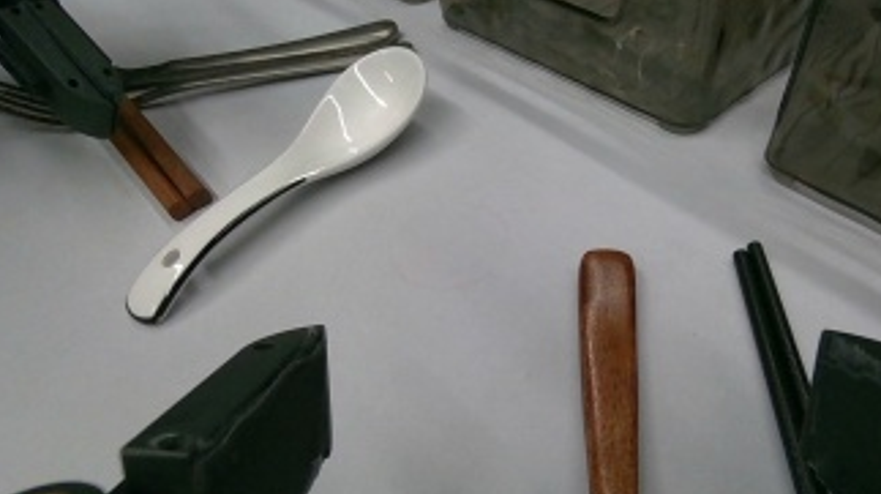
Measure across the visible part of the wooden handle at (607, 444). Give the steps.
True size: about 1.1 cm
Opposite edges: (589, 445), (638, 444)
Size in pixels = sqrt((638 - 589)^2 + (445 - 444)^2) = 49 px
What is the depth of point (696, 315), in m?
0.162
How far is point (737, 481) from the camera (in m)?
0.132
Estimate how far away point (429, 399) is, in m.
0.153
